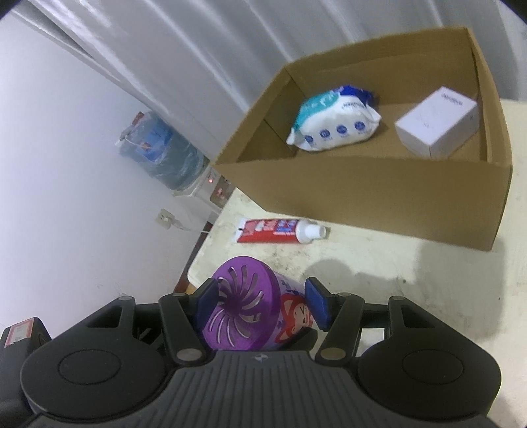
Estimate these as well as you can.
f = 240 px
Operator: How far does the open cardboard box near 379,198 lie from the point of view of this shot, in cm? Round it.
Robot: It's about 18 cm away.
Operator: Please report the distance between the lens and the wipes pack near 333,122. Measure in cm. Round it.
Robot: It's 29 cm away.
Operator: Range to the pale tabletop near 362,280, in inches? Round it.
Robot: 9 in or so.
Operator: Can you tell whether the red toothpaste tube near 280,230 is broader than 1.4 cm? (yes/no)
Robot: yes
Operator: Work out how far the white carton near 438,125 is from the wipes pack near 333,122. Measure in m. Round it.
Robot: Around 0.14 m.
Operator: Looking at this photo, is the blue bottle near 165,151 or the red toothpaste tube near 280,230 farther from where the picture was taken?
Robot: The more distant is the blue bottle.
